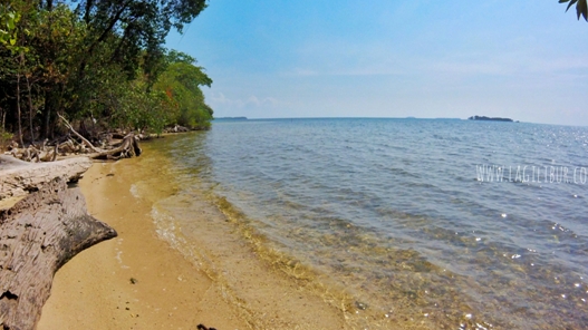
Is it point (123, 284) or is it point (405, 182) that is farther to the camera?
point (405, 182)

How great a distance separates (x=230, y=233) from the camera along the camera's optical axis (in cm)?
679

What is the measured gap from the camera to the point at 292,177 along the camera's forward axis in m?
12.6

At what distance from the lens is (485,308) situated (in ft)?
15.0

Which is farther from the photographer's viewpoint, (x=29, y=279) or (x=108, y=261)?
(x=108, y=261)

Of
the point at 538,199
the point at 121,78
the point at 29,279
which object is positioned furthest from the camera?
the point at 121,78

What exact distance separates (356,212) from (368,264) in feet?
9.40

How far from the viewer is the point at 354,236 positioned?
22.2 ft

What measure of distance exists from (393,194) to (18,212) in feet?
29.0

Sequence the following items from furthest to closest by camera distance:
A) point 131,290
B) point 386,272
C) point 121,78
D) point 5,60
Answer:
point 121,78 → point 5,60 → point 386,272 → point 131,290

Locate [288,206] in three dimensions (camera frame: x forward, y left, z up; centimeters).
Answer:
(879, 15, -107)

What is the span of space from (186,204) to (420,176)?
8.81 m

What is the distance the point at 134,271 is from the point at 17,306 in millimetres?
1793

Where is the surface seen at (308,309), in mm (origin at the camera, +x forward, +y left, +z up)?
(4285, -175, -1794)

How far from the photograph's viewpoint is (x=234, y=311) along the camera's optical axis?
4.13 meters

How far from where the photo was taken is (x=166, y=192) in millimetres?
9891

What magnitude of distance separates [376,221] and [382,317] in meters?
3.66

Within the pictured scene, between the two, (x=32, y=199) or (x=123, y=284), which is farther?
(x=32, y=199)

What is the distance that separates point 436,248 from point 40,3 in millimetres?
19552

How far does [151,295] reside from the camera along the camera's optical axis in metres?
4.21

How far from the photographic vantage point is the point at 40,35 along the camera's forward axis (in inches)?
560

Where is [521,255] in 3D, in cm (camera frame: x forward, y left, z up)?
(629, -395, -160)

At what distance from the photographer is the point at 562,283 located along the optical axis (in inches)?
211
